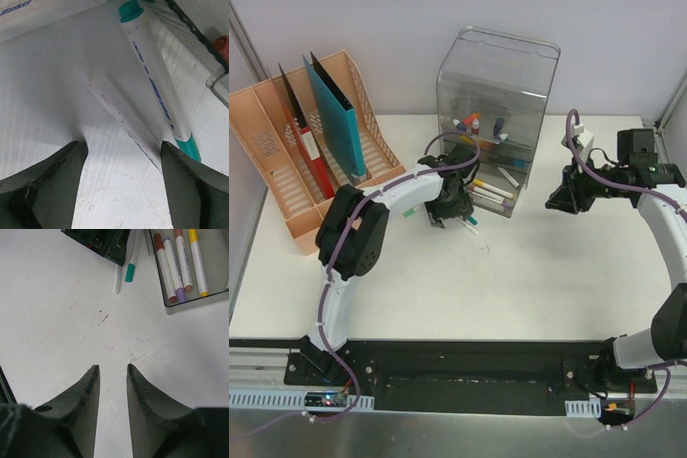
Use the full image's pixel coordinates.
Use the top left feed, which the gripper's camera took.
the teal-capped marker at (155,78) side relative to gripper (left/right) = right
